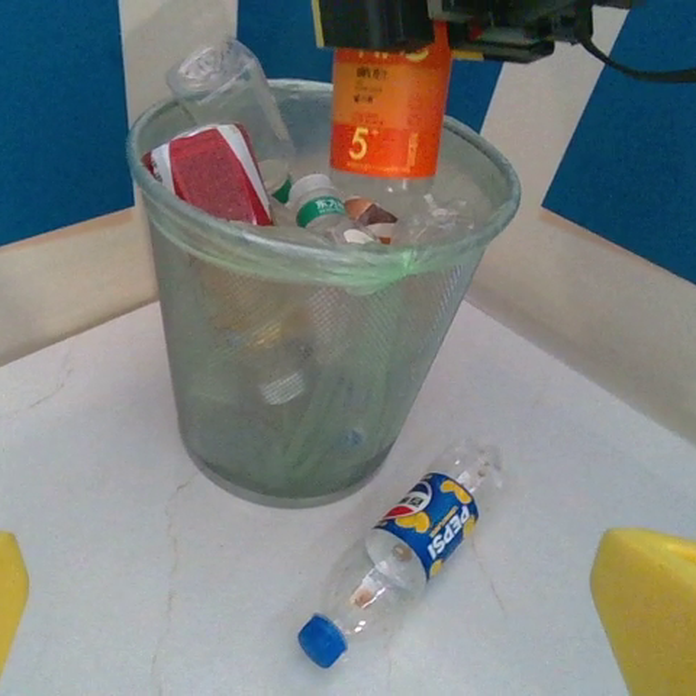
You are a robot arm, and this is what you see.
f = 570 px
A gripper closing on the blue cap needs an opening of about 1 inch.
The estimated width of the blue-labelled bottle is 2 inches.
